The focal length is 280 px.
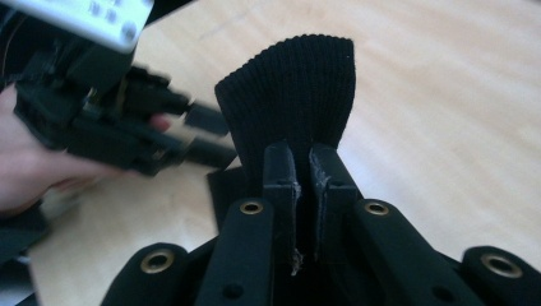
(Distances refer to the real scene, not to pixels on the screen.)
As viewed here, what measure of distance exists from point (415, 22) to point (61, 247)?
44.4cm

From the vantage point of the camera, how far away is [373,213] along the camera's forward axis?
6.9cm

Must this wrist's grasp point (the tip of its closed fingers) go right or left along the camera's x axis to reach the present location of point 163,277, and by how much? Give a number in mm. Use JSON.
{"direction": "left", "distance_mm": 30}

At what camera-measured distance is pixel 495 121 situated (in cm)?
25.9

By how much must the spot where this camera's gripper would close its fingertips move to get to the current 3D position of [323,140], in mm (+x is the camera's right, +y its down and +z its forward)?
(11, -11, -9)

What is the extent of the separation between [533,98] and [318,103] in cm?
29.4

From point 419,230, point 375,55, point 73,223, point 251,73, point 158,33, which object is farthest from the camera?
point 158,33

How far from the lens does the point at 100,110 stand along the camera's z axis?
6.97 inches

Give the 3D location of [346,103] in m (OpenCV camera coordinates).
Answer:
(0.028, -0.018, 0.103)

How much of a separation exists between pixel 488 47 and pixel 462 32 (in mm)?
34

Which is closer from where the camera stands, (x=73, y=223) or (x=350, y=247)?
(x=350, y=247)

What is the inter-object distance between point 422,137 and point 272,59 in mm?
215

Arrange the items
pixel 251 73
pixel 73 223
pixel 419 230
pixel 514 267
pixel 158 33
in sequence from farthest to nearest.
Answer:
pixel 158 33, pixel 73 223, pixel 419 230, pixel 251 73, pixel 514 267

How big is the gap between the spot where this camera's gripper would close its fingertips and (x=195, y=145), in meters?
0.123

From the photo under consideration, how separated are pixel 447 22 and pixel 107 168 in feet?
1.297

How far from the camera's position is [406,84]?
290 mm

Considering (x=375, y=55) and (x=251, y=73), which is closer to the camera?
(x=251, y=73)

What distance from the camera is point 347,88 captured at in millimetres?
102

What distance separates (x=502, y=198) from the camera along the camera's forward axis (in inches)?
8.81

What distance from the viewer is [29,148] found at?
180 millimetres

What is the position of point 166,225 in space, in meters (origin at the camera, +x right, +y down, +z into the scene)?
(-0.090, 0.063, 0.239)

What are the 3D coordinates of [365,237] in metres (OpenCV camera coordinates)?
(0.022, 0.019, 0.063)

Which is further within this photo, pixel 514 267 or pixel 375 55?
pixel 375 55

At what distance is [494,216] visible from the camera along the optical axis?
0.713 ft

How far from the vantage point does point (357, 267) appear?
2.73 inches

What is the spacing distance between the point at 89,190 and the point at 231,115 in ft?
0.752

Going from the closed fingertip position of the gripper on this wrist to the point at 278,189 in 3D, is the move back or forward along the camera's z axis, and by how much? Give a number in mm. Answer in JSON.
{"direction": "back", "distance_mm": 37}
